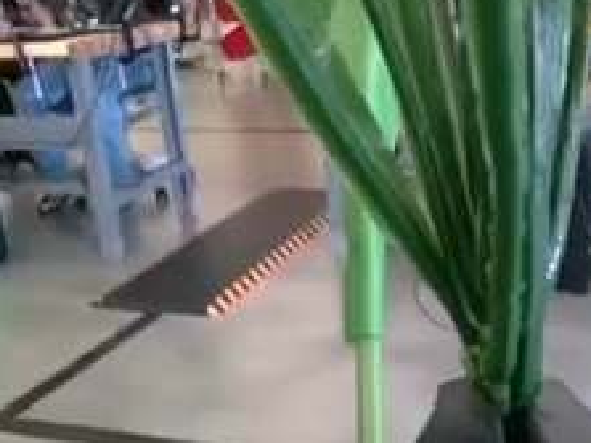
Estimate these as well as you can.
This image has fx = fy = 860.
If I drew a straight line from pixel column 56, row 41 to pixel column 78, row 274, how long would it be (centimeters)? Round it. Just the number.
85

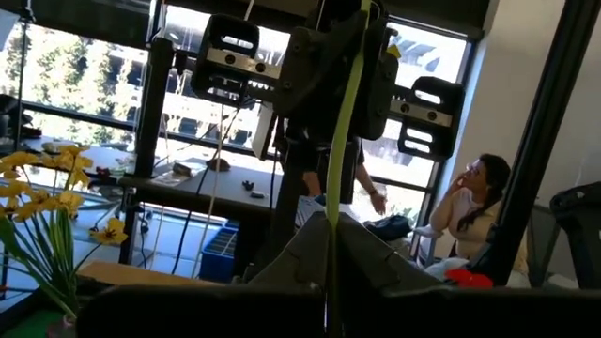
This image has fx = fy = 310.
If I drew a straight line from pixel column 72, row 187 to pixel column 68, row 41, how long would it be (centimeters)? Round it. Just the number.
341

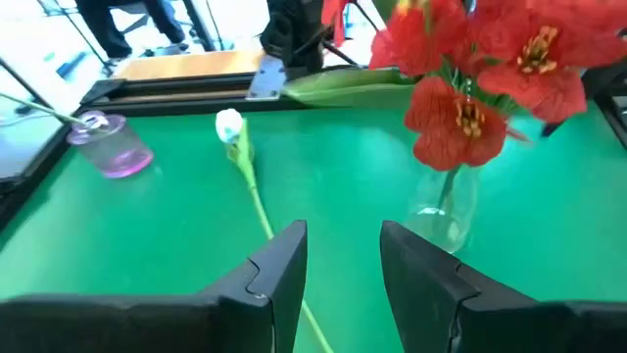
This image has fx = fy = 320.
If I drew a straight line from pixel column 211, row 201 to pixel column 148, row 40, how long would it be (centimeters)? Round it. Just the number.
251

